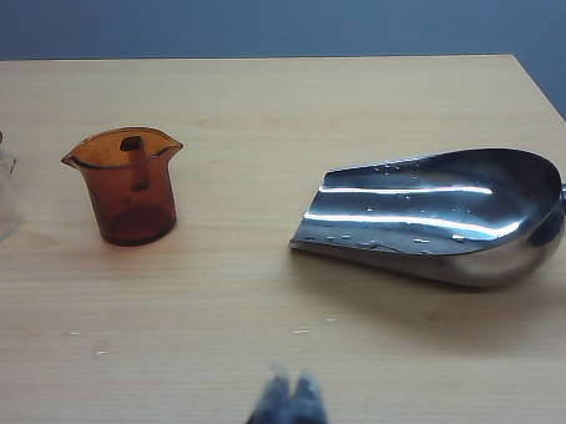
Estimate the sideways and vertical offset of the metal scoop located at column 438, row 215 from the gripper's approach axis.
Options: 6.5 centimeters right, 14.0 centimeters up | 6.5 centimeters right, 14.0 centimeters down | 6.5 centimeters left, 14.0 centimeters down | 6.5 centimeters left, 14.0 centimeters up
6.5 centimeters right, 14.0 centimeters down

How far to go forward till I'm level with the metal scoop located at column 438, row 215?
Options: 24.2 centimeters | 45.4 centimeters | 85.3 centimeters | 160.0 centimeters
24.2 centimeters

